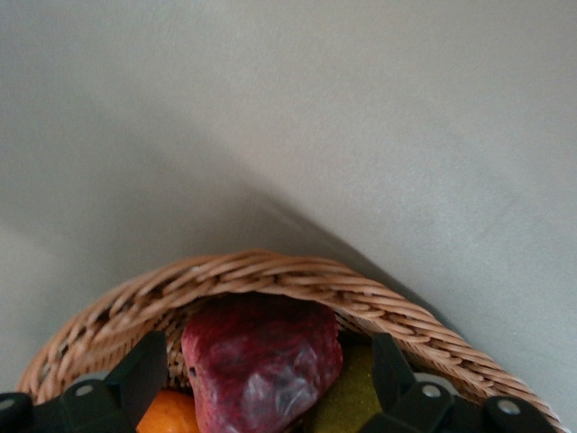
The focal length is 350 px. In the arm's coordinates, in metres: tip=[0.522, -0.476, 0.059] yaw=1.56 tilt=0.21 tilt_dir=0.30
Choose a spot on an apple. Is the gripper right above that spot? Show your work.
Apple: at (261, 370)
Going straight down, the gripper lands at: (269, 352)
Gap right in the picture ~ -0.003 m
Gap up in the picture ~ -0.003 m
Picture right, in the arm's axes = (cos(yaw), sin(yaw)) = (cos(1.56), sin(1.56)) = (0.011, 1.000)
Picture up, in the arm's axes = (-sin(yaw), cos(yaw)) = (-1.000, 0.011)
Move = gap right * picture right + gap up * picture up = -0.003 * (0.011, 1.000) + (-0.003) * (-1.000, 0.011) = (0.003, -0.003) m
New position = tip + move = (0.522, -0.476) + (0.003, -0.003) = (0.525, -0.479) m
Length of the move = sqrt(0.003**2 + (-0.003)**2) = 0.004 m
Lined up (within 0.02 m)? 0.004 < 0.02, so yes
